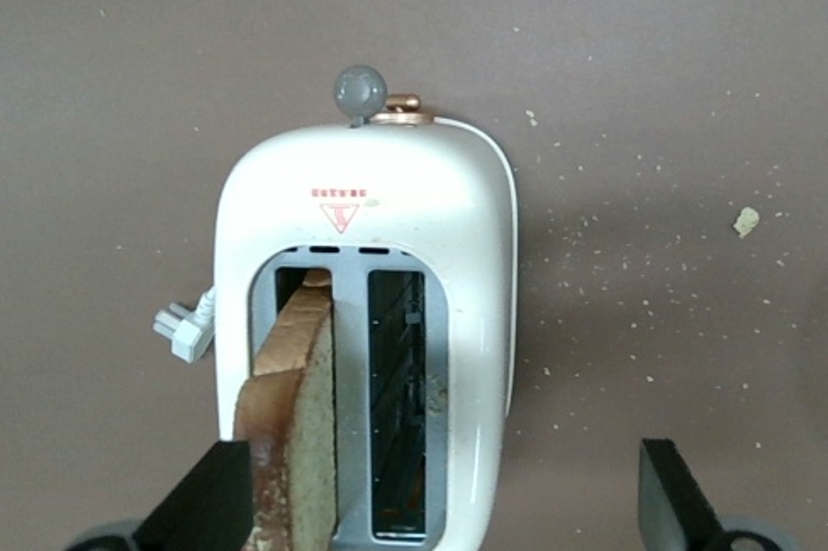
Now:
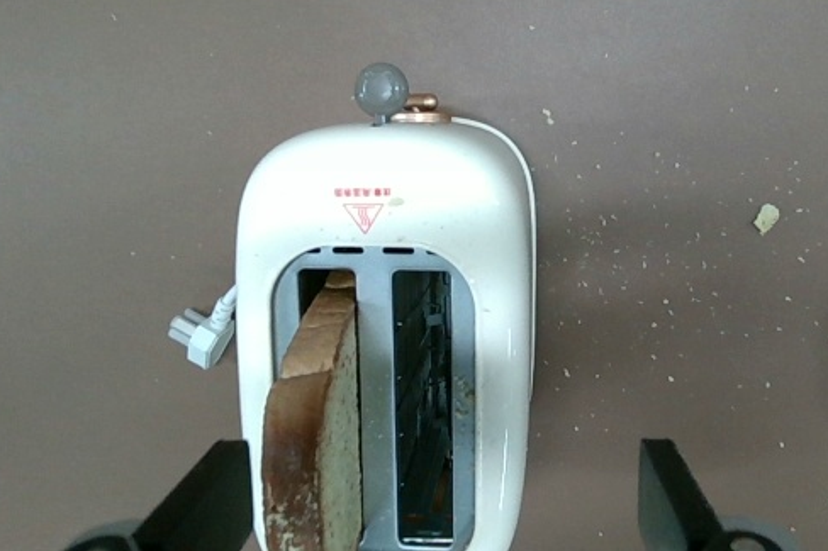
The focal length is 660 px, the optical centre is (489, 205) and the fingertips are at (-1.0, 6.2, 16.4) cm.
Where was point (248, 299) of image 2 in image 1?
[226, 296]
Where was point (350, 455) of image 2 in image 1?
[324, 450]
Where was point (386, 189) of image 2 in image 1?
[361, 190]
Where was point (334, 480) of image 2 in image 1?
[304, 476]
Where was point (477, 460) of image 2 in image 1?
[450, 457]
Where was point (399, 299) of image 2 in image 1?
[376, 297]
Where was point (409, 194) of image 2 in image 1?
[385, 195]
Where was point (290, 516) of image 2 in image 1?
[259, 510]
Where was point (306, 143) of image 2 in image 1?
[285, 143]
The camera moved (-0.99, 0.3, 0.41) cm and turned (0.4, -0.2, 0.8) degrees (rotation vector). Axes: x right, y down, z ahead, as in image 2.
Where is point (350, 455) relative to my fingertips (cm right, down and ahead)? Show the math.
Match in image 1: (324, 450)
Lens distortion: small
Corrected for the turn = (324, 450) rotated by (-0.4, 0.2, -0.8) degrees = (329, 457)
Shift in x = 329 - 350 = -21 px
Pixels from centre = 329 - 489 = -160 px
Depth = (focal length · move right - pixels from centre · move ahead) / shift = (660 · (-0.99) - (-160) · 0.41) / (-21) = (-653.4 - (-65.6)) / (-21) = -587.8 / (-21) = 28.0 cm
Right of the camera = (x - centre x) · depth / focal length = (350 - 489) · 28.0 / 660 = -5.9 cm
Down from the camera = (y - centre y) · depth / focal length = (455 - 205) · 28.0 / 660 = 10.6 cm
From the fingertips = (right, down, depth) - fingertips = (-5.9, 10.6, 28.0) - (-1.0, 6.2, 16.4) = (-4.9, 4.4, 11.6) cm
Between the fingers? no
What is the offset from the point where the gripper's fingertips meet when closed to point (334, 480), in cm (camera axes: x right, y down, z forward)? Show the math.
Match in image 1: (304, 476)
Lens distortion: small
Corrected for the turn = (304, 476) rotated by (-0.4, 0.2, -0.8) degrees = (310, 484)
Shift in x = 310 - 334 = -24 px
Pixels from centre = 310 - 489 = -179 px
Depth = (focal length · move right - pixels from centre · move ahead) / shift = (660 · (-0.99) - (-179) · 0.41) / (-24) = (-653.4 - (-73.39)) / (-24) = -580.01 / (-24) = 24.2 cm
Right of the camera = (x - centre x) · depth / focal length = (334 - 489) · 24.2 / 660 = -5.7 cm
Down from the camera = (y - centre y) · depth / focal length = (480 - 205) · 24.2 / 660 = 10.1 cm
From the fingertips = (right, down, depth) - fingertips = (-5.7, 10.1, 24.2) - (-1.0, 6.2, 16.4) = (-4.7, 3.9, 7.8) cm
Between the fingers? no
